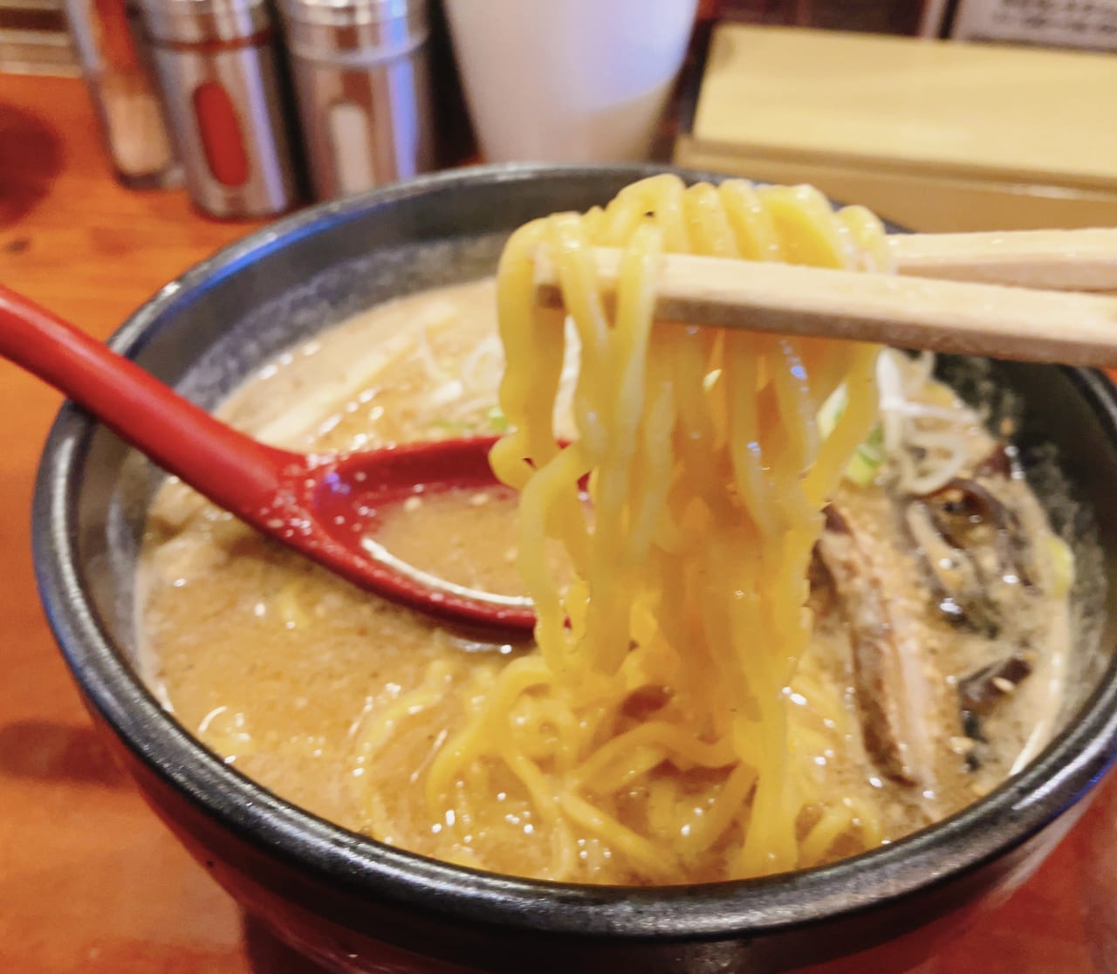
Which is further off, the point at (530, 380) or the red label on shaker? the red label on shaker
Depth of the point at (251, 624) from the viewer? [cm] about 30.2 cm
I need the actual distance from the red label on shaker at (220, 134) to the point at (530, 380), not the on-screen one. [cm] about 24.1 cm
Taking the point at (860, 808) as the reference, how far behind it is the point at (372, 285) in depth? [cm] about 10.9 cm
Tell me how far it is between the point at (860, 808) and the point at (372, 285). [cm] about 19.0 cm
